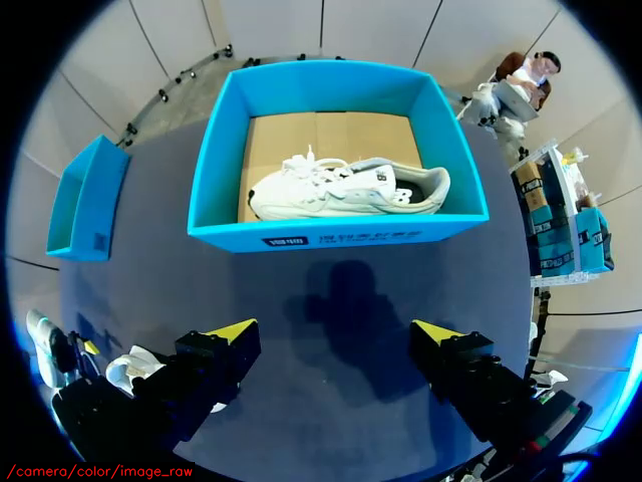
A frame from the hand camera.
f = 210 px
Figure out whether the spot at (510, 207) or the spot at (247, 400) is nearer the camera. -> the spot at (247, 400)
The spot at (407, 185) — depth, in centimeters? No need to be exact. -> 32 cm
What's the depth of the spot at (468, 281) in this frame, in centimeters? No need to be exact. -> 35 cm
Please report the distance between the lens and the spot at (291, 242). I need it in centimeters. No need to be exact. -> 28 cm
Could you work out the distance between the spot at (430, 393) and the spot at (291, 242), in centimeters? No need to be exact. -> 38 cm
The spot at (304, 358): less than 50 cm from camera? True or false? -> true
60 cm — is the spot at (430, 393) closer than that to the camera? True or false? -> true
